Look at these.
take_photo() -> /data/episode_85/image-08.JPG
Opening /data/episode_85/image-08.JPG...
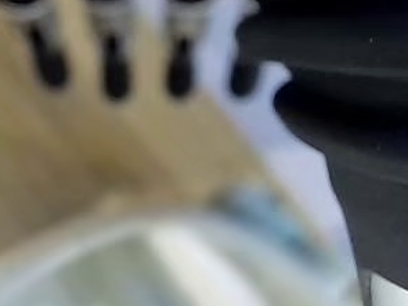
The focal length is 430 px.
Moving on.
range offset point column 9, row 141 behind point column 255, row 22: 5.3 inches
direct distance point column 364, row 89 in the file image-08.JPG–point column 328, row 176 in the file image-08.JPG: 0.9 inches
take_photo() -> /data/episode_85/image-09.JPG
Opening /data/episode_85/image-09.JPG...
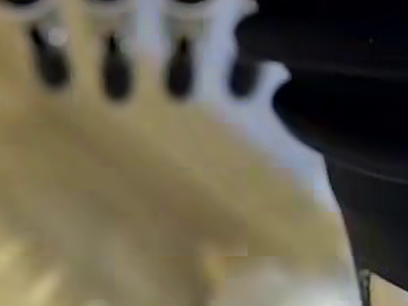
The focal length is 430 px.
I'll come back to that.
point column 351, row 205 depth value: 3.3 inches
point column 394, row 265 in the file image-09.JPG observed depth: 3.3 inches
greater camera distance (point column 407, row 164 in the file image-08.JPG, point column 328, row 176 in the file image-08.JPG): point column 328, row 176 in the file image-08.JPG
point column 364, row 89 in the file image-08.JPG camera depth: 2.7 inches
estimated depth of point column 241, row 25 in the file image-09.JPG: 2.9 inches
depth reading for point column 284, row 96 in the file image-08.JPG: 3.2 inches
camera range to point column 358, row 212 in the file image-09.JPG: 3.2 inches
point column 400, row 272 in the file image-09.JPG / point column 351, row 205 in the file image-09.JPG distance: 0.6 inches
